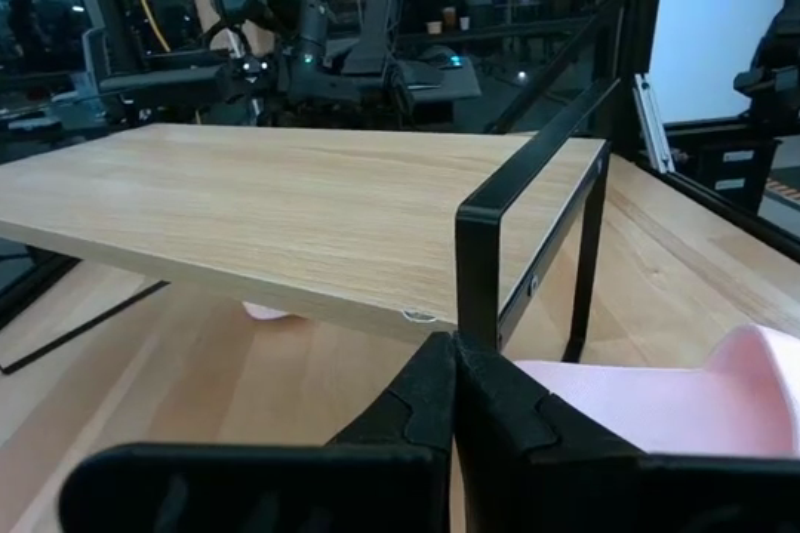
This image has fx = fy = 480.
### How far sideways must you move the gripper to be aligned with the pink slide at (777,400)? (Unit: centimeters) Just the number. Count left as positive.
-15.6

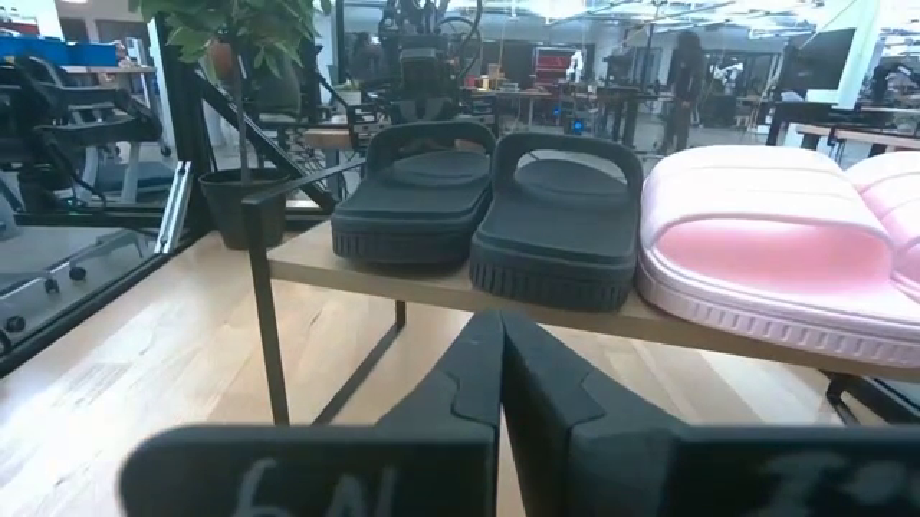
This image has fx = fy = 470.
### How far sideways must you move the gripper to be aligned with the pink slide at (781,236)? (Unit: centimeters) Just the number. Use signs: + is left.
-12.7

